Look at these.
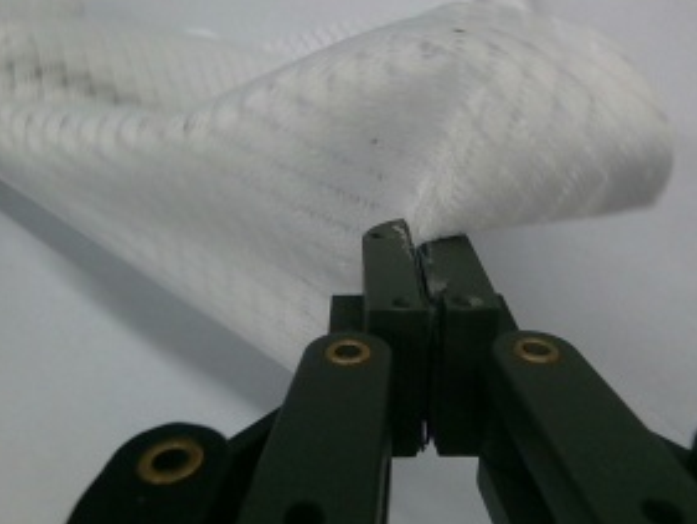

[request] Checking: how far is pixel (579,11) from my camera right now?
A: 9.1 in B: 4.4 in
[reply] A: 9.1 in
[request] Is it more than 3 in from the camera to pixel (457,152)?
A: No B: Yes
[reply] B: Yes
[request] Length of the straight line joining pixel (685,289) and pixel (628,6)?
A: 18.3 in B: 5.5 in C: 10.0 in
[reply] B: 5.5 in
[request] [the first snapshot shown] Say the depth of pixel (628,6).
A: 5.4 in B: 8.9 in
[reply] B: 8.9 in
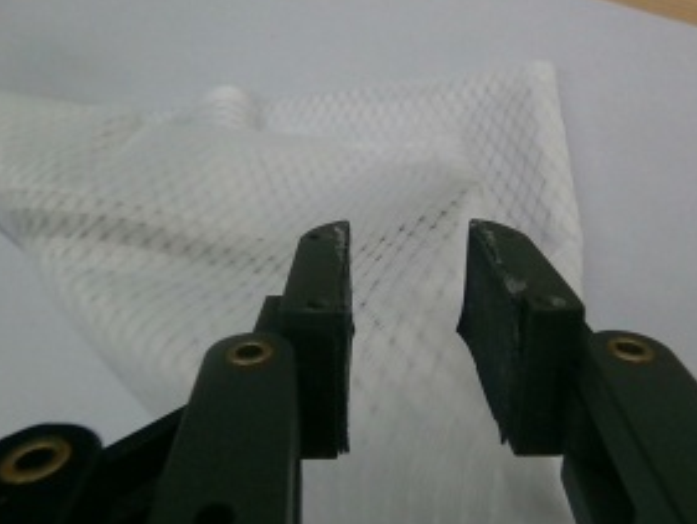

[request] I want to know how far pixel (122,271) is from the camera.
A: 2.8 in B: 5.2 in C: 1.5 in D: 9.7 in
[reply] D: 9.7 in
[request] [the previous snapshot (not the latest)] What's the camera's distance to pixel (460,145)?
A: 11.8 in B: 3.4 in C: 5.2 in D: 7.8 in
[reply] C: 5.2 in
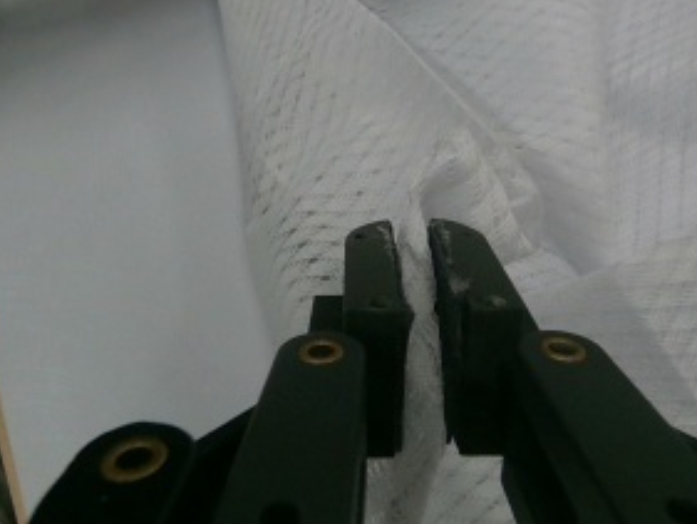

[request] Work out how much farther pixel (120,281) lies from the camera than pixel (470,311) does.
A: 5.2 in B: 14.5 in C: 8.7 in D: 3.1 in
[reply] A: 5.2 in
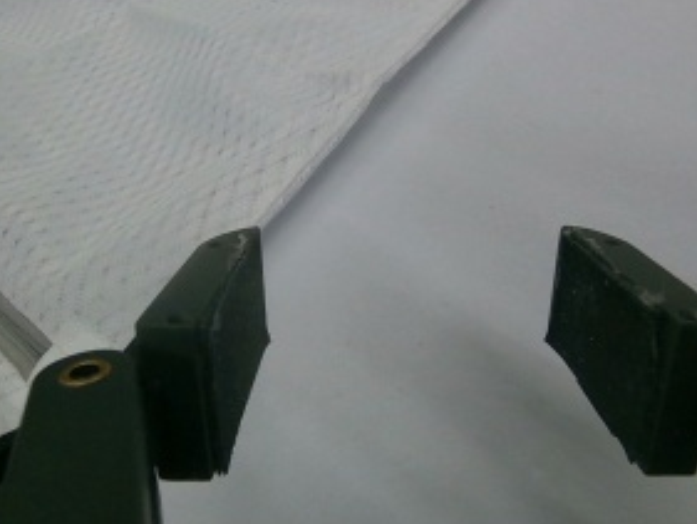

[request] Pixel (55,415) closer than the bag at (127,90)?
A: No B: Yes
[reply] B: Yes
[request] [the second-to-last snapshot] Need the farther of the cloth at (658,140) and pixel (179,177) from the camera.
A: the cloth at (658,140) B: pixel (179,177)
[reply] B: pixel (179,177)
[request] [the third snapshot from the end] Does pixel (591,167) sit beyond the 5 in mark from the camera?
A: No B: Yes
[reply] B: Yes
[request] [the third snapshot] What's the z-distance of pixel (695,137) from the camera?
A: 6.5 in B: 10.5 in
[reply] A: 6.5 in
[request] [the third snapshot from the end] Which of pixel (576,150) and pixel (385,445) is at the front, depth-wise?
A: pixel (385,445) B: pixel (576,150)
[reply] A: pixel (385,445)
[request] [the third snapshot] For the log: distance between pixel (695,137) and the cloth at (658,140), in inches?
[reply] 0.4 in.
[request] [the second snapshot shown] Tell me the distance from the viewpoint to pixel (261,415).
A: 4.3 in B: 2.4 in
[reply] B: 2.4 in
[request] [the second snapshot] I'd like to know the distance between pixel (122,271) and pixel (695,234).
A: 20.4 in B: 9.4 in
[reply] B: 9.4 in
